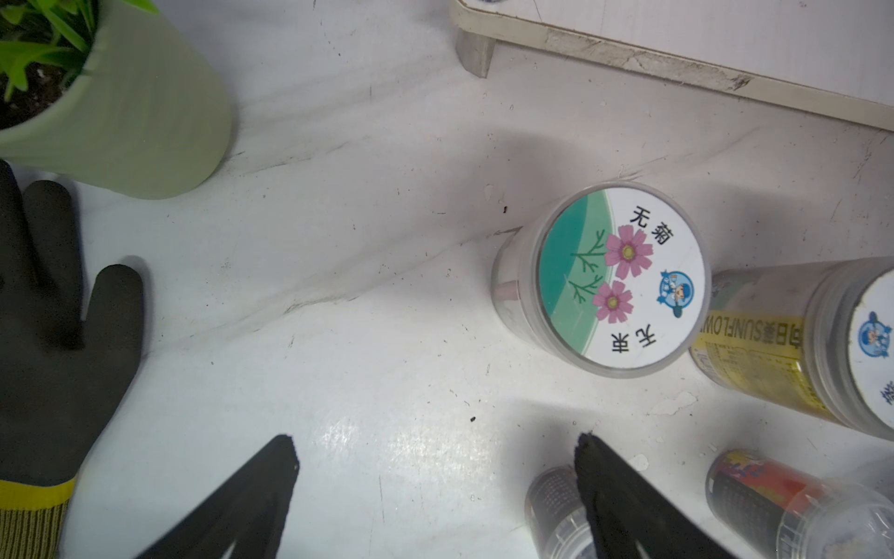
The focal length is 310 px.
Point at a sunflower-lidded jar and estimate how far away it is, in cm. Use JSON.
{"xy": [600, 280], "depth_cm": 13.8}
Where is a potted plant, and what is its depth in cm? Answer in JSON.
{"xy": [116, 115], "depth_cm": 14.1}
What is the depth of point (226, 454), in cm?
21.0
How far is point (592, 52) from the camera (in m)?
0.175
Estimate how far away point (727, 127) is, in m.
0.237
